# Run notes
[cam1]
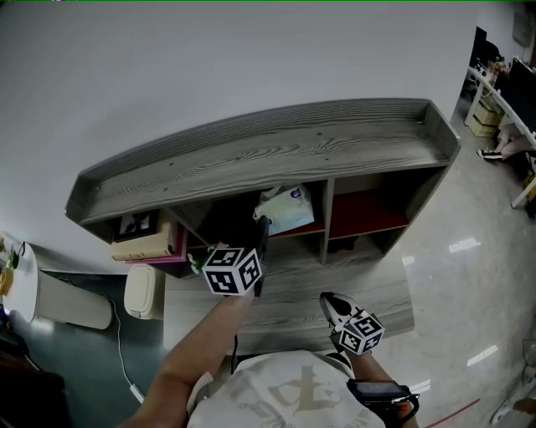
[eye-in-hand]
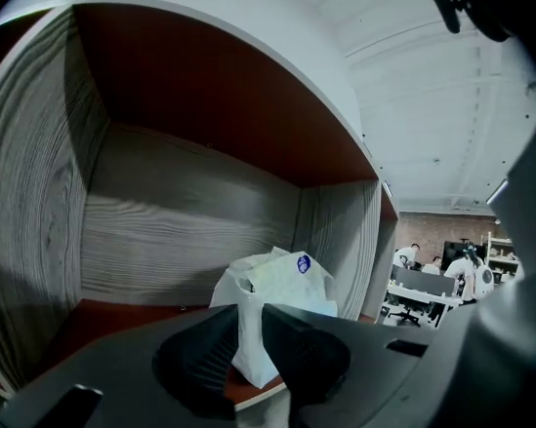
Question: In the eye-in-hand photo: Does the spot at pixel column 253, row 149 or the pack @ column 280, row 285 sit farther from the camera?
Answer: the spot at pixel column 253, row 149

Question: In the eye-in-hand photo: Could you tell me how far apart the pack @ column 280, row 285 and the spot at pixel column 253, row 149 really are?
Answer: 0.148 metres

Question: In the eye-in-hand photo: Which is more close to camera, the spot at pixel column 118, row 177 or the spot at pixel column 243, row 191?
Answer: the spot at pixel column 118, row 177

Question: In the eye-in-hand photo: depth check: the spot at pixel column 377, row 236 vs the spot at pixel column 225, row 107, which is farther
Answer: the spot at pixel column 377, row 236

